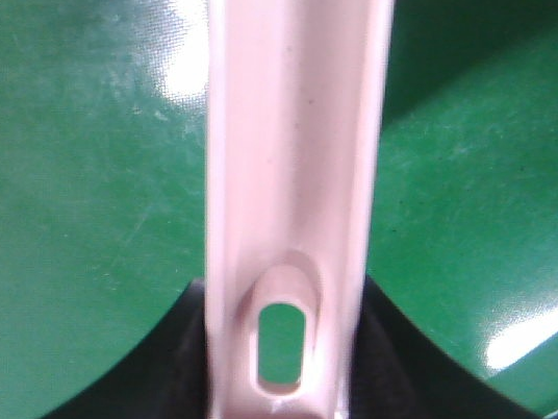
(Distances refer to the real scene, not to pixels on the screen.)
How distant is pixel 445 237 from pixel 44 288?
183 mm

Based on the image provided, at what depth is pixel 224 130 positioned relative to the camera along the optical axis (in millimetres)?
101

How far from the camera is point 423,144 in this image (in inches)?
7.02

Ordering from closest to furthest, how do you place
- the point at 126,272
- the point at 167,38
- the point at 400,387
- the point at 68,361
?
the point at 400,387 → the point at 167,38 → the point at 126,272 → the point at 68,361

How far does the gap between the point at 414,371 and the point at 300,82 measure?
0.063m

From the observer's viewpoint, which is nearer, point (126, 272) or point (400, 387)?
point (400, 387)

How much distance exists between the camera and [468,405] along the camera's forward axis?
0.071m

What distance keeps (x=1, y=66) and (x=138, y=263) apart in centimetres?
9.6

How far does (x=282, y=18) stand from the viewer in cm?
10.6

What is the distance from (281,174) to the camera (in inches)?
4.54

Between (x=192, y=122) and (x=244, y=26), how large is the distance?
85mm

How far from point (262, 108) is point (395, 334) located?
54 millimetres

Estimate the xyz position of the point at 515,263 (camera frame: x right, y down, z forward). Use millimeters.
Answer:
(94, 21, 206)

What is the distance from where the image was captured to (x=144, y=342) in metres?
0.092

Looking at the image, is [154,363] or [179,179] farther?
[179,179]

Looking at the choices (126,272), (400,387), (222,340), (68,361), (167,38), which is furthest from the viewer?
(68,361)

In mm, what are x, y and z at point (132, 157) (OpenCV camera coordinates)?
(-56, -20, 196)

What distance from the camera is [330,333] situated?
9.0cm

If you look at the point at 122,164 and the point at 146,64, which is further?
the point at 122,164

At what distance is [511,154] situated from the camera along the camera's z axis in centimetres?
17.7

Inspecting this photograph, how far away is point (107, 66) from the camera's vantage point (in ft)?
0.568

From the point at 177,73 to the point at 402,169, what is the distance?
0.086 metres

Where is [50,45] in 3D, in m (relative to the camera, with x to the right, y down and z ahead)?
(-0.077, -0.055, 0.171)
